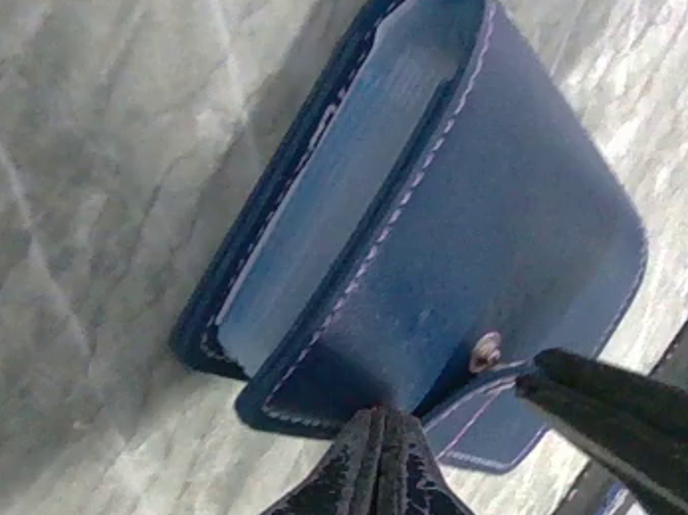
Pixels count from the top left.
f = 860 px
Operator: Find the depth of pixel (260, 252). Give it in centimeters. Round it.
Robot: approximately 13 cm
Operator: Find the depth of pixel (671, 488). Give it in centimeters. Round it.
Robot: approximately 13 cm
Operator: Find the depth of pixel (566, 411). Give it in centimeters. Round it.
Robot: approximately 15 cm
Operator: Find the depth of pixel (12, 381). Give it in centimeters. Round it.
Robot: approximately 12 cm
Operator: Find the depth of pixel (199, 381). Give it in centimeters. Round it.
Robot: approximately 14 cm
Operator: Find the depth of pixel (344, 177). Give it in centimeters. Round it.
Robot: approximately 13 cm
